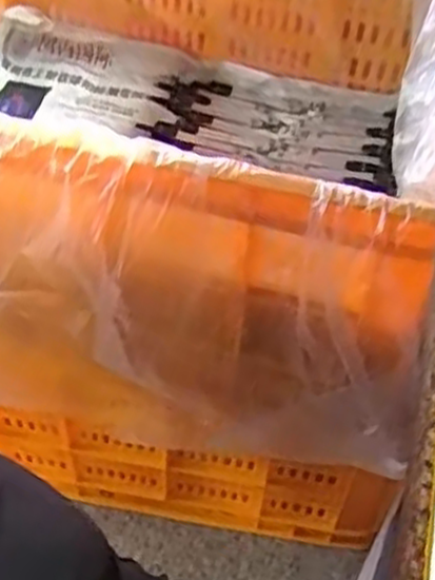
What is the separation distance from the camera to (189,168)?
49.2 centimetres

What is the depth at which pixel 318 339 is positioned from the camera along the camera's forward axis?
22.26 inches

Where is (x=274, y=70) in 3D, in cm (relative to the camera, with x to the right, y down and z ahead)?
(5.4, -21.0, 80.6)

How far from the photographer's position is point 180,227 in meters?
0.538

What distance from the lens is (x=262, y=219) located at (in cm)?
50.3

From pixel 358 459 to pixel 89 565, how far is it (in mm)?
300

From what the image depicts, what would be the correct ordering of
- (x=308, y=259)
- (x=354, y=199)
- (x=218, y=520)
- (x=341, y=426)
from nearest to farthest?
(x=354, y=199), (x=308, y=259), (x=341, y=426), (x=218, y=520)

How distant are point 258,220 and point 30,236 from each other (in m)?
0.156

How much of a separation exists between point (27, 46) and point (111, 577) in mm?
645

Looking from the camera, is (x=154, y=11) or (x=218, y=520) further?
(x=218, y=520)

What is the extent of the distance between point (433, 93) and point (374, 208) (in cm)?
16.7

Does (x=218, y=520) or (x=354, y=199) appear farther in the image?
(x=218, y=520)

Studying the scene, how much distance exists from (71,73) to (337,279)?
0.433m

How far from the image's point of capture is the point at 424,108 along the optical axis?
24.15 inches

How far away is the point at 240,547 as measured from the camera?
2.866 ft

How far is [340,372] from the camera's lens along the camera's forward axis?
0.570 m

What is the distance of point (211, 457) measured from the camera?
2.601 ft

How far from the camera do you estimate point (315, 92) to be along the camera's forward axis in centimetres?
78.4

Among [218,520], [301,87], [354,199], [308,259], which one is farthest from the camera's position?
[218,520]

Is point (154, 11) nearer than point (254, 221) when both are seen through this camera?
No

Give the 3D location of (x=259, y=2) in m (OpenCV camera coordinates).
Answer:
(0.037, -0.255, 0.756)

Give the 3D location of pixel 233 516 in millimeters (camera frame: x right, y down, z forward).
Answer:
(18, 253, 870)

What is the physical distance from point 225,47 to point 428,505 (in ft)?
2.154
